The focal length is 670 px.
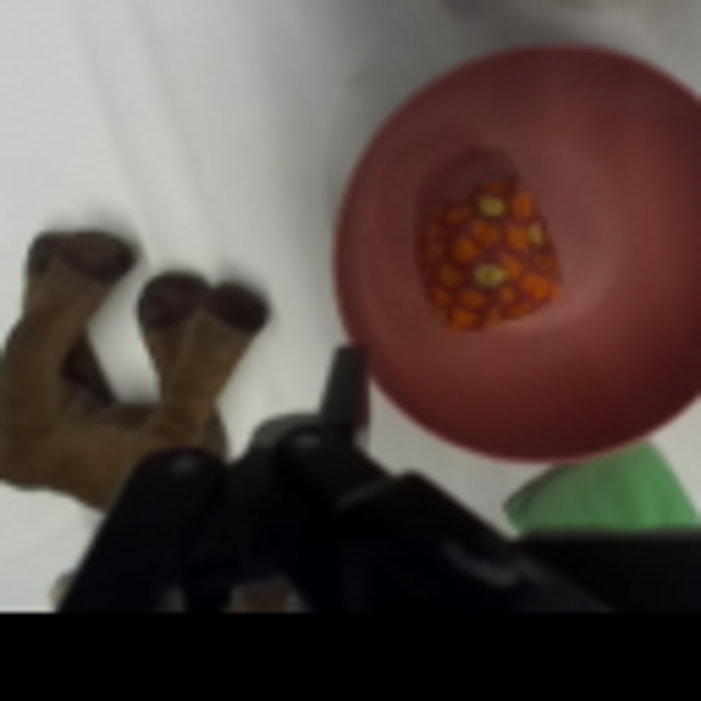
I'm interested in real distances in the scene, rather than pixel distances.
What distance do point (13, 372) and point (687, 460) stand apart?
13.01 inches

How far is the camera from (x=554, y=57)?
9.81 inches

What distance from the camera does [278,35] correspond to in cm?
30.8

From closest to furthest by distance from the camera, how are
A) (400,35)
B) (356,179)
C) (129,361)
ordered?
(356,179), (400,35), (129,361)

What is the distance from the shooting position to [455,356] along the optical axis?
1.077ft

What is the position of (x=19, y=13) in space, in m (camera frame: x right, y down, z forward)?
(-0.156, -0.161, 0.322)

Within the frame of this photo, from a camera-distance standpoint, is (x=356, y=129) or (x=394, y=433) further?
(x=394, y=433)

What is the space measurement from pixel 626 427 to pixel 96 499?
9.60 inches

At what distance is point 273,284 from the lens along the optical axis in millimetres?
345

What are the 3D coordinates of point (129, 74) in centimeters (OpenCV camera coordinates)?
(-10.5, -13.3, 32.3)

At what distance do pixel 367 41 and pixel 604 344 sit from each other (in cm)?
18.6

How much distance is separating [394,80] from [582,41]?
9.0cm

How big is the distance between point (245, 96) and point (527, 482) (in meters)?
0.245

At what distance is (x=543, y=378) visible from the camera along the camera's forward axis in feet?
1.059

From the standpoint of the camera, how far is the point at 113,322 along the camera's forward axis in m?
0.363

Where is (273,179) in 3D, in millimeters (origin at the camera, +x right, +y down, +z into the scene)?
(-38, -85, 329)

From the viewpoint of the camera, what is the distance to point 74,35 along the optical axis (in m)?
0.321

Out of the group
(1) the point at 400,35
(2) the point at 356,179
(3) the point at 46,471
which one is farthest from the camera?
(3) the point at 46,471

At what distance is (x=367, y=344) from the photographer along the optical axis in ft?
0.964

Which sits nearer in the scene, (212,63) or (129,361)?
(212,63)

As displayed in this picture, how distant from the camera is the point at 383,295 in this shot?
309 mm

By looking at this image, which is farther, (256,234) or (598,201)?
(256,234)
